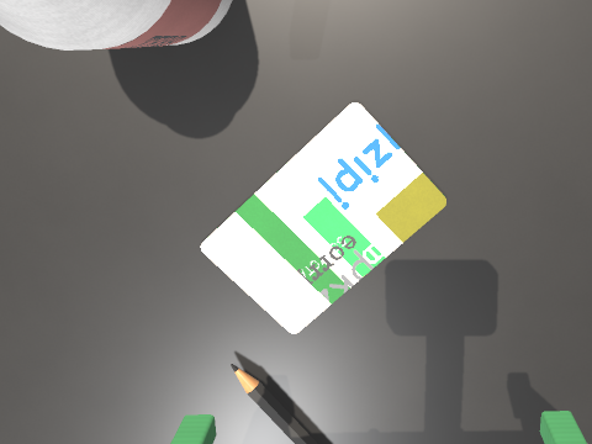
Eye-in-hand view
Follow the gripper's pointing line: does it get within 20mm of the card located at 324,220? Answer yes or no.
No.
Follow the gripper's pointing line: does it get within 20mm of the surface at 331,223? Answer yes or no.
No.
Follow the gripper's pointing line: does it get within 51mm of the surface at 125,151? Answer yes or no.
No.
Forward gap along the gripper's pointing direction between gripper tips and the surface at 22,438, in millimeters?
83mm.
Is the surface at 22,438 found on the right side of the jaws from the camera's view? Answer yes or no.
No.
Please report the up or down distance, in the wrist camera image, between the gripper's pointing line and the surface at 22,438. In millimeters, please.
66mm down.
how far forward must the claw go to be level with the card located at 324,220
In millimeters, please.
83mm.
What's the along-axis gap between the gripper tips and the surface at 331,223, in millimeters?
83mm.
